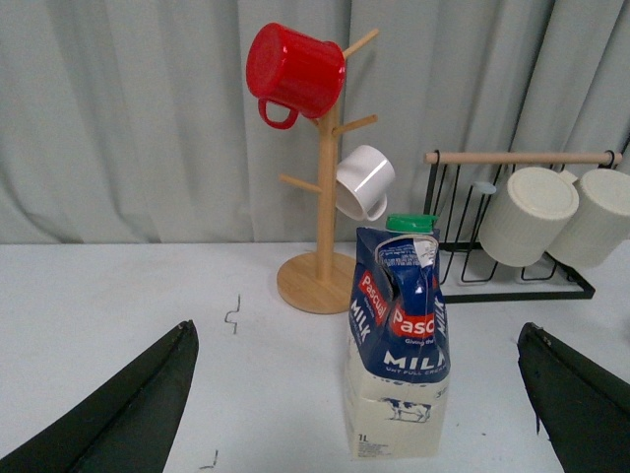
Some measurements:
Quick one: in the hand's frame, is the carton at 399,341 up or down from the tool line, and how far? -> 10.1 centimeters down
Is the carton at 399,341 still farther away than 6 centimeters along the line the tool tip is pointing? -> yes
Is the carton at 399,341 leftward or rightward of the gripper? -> right
